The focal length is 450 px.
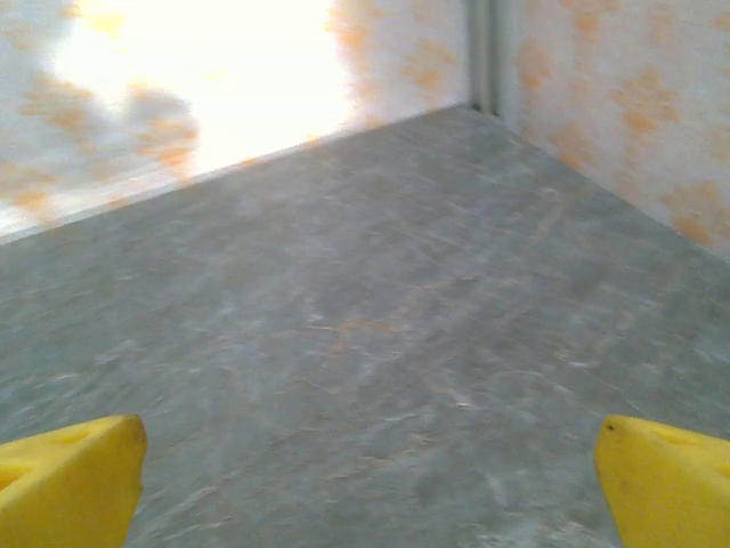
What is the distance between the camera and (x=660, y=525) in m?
0.075

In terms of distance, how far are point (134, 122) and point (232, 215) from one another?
0.152 meters

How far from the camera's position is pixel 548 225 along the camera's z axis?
294mm

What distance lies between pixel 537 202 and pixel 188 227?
283 mm

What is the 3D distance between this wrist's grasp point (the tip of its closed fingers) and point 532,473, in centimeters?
11.4

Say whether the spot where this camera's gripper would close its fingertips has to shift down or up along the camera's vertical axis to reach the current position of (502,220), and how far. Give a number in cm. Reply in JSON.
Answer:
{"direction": "up", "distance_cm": 6.9}

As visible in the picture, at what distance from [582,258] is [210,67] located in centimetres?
37.1

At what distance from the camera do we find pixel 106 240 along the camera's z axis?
39.0 cm

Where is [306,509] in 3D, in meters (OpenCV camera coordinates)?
(-0.026, 0.098, 0.181)

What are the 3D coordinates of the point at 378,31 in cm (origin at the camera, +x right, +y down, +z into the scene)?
(0.9, -24.3, 45.1)

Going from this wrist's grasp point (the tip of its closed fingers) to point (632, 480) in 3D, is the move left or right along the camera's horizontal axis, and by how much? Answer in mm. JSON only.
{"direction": "right", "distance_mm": 48}

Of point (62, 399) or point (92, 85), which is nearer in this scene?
point (62, 399)

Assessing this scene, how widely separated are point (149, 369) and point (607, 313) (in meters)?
0.256

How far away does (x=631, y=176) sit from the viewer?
36.0 centimetres

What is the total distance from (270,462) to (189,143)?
363mm

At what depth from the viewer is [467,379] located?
0.704 ft

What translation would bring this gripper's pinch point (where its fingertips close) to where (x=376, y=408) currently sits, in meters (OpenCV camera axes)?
(0.003, 0.030, 0.119)

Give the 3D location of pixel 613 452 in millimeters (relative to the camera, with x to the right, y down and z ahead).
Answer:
(49, 36, 88)

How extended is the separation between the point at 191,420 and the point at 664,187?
1.184ft

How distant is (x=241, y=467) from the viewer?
201mm

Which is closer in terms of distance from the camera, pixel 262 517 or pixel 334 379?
pixel 262 517

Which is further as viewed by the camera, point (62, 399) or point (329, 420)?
point (62, 399)

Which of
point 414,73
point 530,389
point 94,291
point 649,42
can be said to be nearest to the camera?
point 530,389

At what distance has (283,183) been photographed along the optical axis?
413mm

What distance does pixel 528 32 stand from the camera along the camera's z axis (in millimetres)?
423

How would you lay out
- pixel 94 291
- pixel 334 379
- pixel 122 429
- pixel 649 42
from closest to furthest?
pixel 122 429, pixel 334 379, pixel 649 42, pixel 94 291

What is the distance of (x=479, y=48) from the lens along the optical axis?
1.540ft
